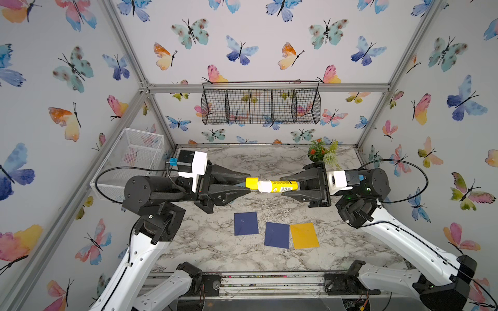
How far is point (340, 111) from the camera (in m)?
1.086
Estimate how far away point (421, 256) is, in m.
0.413
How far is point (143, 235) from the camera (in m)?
0.408
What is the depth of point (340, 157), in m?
1.183
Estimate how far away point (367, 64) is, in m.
0.893
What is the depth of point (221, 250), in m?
0.842
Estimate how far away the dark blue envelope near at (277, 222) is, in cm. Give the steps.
Edges: (265, 221), (289, 224)
True size ≈ 11.2 cm
Size in the image = √((289 − 265)² + (224 − 221)²) = 24 px
Focal length ≈ 200 px
Distance = focal length × true size ÷ size in the image = 200 × 11.2 ÷ 24 = 93.3 cm
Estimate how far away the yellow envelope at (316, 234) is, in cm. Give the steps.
Edges: (312, 223), (319, 246)
True size ≈ 10.4 cm
Size in the image = √((319 − 312)² + (246 − 223)²) = 24 px
Distance = focal length × true size ÷ size in the image = 200 × 10.4 ÷ 24 = 86.7 cm
